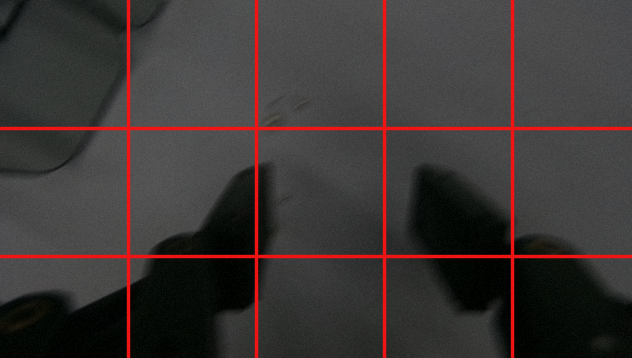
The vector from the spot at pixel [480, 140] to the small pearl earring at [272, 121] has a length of 7.9 cm.
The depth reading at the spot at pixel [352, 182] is 12.2 cm.
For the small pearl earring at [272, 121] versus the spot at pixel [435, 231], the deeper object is the small pearl earring at [272, 121].
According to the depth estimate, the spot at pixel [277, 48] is 12.6 cm from the camera.
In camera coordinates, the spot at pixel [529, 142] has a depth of 12.1 cm.
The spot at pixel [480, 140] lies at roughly 12.1 cm from the camera.
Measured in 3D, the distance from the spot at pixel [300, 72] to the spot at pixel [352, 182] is 4.7 cm.
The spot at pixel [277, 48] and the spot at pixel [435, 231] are 9.0 cm apart.
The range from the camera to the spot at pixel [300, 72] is 12.5 cm.
